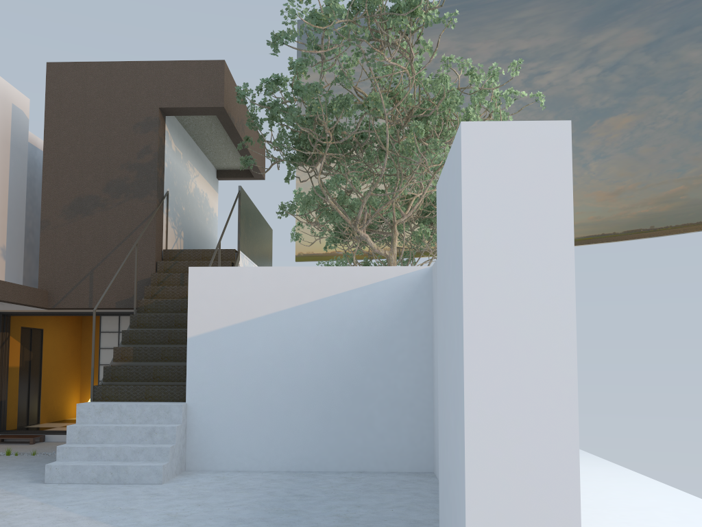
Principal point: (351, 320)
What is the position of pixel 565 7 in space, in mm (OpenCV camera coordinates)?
(6741, -9835, 19044)

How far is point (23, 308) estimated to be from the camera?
30.5 feet

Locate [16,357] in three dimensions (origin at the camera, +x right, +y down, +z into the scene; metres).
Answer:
(-5.60, 0.61, 10.14)

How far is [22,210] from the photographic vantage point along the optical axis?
33.8 feet

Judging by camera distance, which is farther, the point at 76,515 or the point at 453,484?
the point at 76,515

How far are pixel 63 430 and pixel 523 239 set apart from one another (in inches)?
357

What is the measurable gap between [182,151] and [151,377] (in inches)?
188

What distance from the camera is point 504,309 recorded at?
2628 millimetres

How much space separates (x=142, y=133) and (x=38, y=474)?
205 inches

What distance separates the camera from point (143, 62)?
918 cm

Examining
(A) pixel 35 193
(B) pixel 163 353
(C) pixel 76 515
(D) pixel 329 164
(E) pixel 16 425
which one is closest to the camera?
(C) pixel 76 515

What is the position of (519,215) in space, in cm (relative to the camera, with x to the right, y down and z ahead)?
(74, -46, 265)

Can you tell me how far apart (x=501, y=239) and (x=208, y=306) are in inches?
184

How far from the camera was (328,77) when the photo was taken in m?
21.7

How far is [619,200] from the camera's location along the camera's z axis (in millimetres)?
17821

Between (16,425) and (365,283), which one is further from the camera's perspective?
(16,425)

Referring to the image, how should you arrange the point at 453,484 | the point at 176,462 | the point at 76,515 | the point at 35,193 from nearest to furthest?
1. the point at 453,484
2. the point at 76,515
3. the point at 176,462
4. the point at 35,193

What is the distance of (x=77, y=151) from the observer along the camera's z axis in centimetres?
911

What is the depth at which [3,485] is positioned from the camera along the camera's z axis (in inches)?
228

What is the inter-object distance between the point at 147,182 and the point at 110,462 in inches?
183

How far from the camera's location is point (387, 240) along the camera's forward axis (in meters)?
16.2

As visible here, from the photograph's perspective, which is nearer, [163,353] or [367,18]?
[367,18]

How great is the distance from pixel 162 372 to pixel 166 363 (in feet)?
0.89
